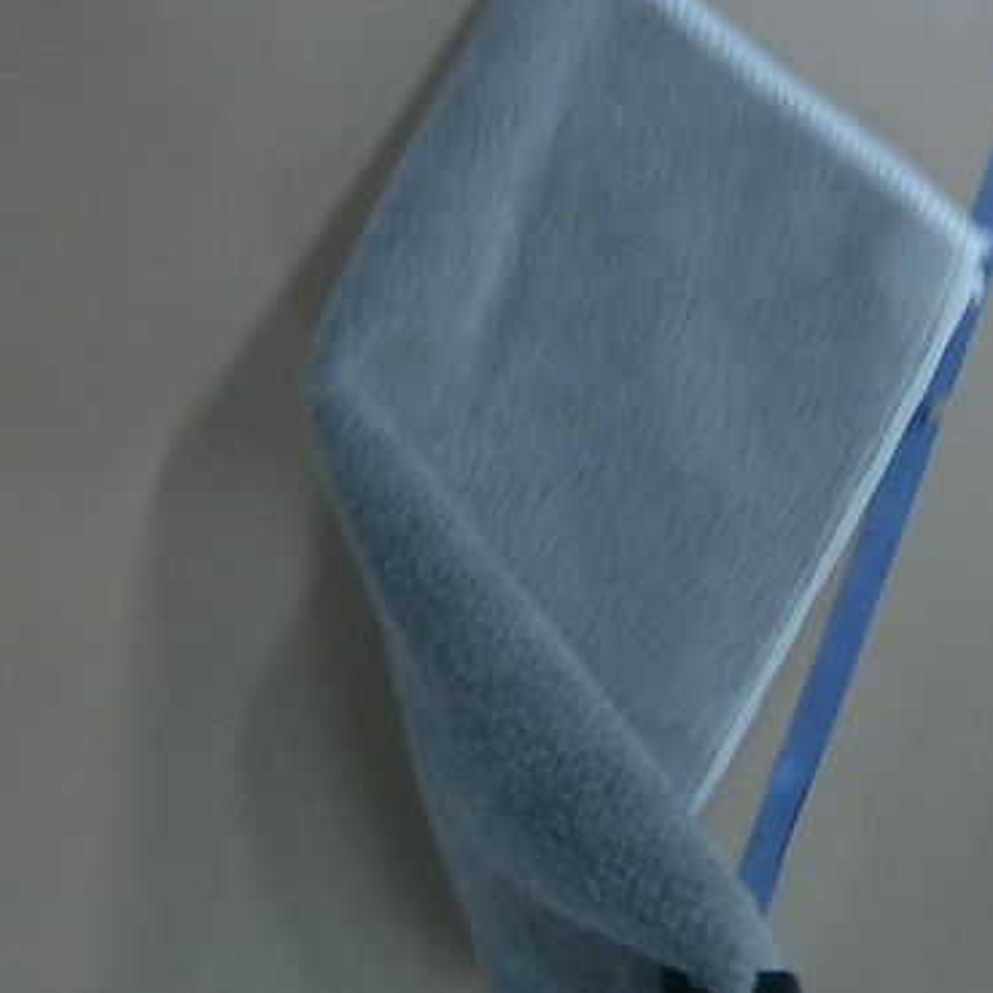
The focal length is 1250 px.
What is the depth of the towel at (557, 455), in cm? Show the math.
Actual span ≈ 11.6 cm
Edge pixels: (309, 386), (846, 536)
Apparent span = √((846 - 309)² + (536 - 386)²) = 558 px
Distance = focal length · actual span / apparent span = 1250 · 11.6 / 558 = 26.0 cm
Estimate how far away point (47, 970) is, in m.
0.231
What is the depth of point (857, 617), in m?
0.272
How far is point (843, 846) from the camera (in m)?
0.274
